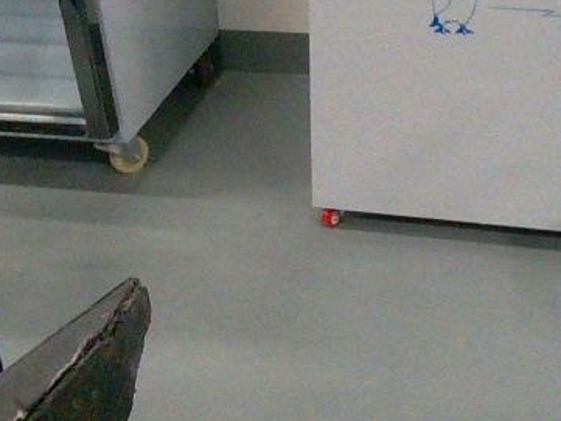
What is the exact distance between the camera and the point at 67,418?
80 mm

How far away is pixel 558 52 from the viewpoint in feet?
2.30

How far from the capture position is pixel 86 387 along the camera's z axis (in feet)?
0.27

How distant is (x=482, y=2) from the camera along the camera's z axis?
2.268 ft

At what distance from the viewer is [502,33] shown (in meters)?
0.71

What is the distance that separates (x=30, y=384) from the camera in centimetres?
7.7
